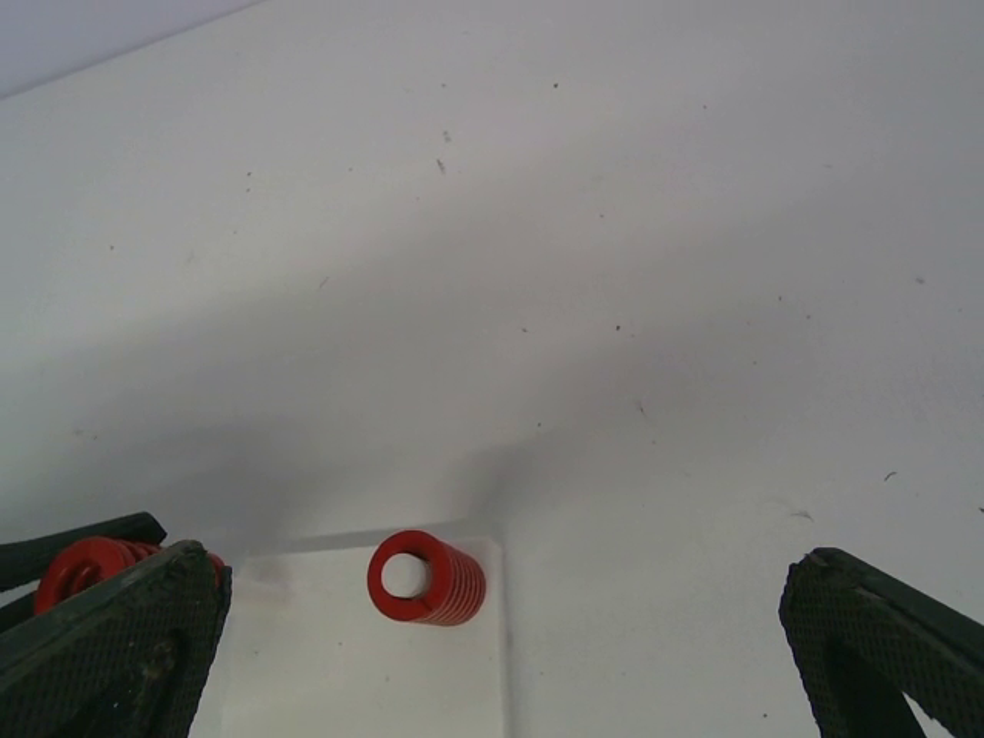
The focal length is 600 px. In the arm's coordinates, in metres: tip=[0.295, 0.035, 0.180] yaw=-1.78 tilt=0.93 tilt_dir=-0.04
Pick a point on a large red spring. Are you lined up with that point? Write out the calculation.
Large red spring: at (446, 595)
Going straight down, the gripper lands at: (591, 630)
Error right in the image ≈ -0.043 m
Error up in the image ≈ 0.010 m
Image right, in the arm's axes = (cos(yaw), sin(yaw)) = (cos(-1.78), sin(-1.78)) = (-0.208, -0.978)
Image up, in the arm's axes = (-sin(yaw), cos(yaw)) = (0.978, -0.208)
Move = error right × image right + error up × image up = -0.043 × (-0.208, -0.978) + 0.010 × (0.978, -0.208) = (0.019, 0.040) m
Goal = tip + move = (0.295, 0.035) + (0.019, 0.040) = (0.314, 0.075) m
Distance to move = √(0.019² + 0.040²) = 0.044 m
Lined up (within 0.02 m)? 0.044 ≥ 0.02, so no
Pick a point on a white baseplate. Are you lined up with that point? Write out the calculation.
White baseplate: at (312, 661)
Going straight down, the gripper lands at: (591, 630)
Error right in the image ≈ -0.114 m
Error up in the image ≈ -0.010 m
Image right, in the arm's axes = (cos(yaw), sin(yaw)) = (cos(-1.78), sin(-1.78)) = (-0.208, -0.978)
Image up, in the arm's axes = (-sin(yaw), cos(yaw)) = (0.978, -0.208)
Move = error right × image right + error up × image up = -0.114 × (-0.208, -0.978) + (-0.010) × (0.978, -0.208) = (0.014, 0.114) m
Goal = tip + move = (0.295, 0.035) + (0.014, 0.114) = (0.309, 0.149) m
Distance to move = √(0.014² + 0.114²) = 0.115 m
Lined up (within 0.02 m)? 0.115 ≥ 0.02, so no
